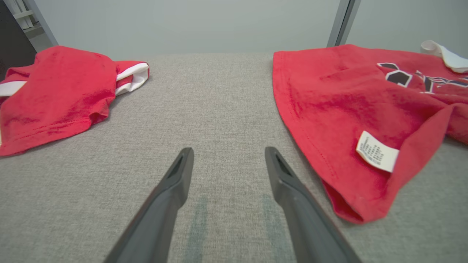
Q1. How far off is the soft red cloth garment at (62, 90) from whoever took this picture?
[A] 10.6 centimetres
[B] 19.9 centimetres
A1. B

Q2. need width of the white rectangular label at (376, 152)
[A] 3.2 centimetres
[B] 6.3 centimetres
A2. A

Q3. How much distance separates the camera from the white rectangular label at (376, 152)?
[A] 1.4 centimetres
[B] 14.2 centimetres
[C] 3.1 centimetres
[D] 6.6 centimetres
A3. B

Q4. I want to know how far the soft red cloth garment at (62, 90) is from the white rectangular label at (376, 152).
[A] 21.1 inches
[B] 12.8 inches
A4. B

